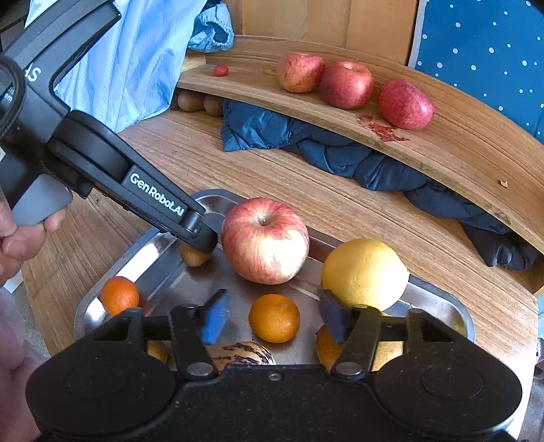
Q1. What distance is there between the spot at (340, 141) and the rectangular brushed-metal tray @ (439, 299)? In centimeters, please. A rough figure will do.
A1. 20

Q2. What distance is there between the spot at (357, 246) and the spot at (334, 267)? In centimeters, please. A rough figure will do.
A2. 2

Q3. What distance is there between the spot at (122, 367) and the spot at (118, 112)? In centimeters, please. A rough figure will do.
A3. 46

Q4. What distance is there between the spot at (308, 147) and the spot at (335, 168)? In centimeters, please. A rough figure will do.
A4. 4

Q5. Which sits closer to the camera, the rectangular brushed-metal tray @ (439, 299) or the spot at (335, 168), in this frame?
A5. rectangular brushed-metal tray @ (439, 299)

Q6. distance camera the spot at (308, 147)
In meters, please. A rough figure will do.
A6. 0.30

